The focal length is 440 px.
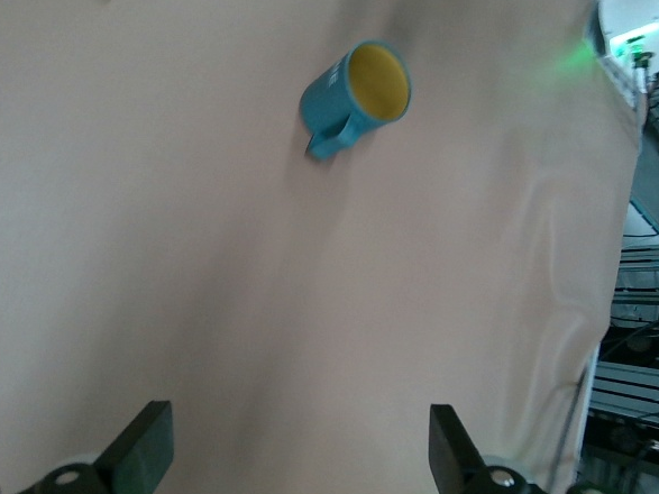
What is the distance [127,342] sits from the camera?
373 mm

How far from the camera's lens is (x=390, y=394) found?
52.1 centimetres

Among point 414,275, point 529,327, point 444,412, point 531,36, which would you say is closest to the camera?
point 444,412

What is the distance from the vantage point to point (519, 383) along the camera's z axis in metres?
0.65

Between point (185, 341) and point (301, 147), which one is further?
point (301, 147)

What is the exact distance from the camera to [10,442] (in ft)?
1.07

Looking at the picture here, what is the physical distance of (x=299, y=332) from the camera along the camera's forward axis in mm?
462

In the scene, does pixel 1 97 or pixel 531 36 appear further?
pixel 531 36

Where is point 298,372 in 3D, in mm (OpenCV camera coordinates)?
(-33, 132, 458)

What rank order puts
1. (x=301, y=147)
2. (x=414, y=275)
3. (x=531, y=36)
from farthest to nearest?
(x=531, y=36) > (x=414, y=275) > (x=301, y=147)

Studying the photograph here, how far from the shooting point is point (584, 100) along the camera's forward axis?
0.81 m

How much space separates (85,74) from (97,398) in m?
0.27

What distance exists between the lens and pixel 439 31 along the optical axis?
0.61m

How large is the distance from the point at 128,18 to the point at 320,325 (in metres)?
0.35

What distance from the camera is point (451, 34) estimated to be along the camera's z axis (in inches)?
24.54

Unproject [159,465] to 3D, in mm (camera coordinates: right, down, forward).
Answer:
(-55, 71, 140)

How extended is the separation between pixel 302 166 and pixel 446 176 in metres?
0.22

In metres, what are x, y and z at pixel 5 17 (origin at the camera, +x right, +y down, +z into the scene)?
(-0.257, -0.182, 0.342)

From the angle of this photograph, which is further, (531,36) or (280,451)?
(531,36)

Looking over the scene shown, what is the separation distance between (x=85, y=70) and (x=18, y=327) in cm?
21.9

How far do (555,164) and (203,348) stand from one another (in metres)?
0.65

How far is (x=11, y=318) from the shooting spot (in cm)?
33.2

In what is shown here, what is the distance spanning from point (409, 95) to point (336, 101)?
0.264 feet
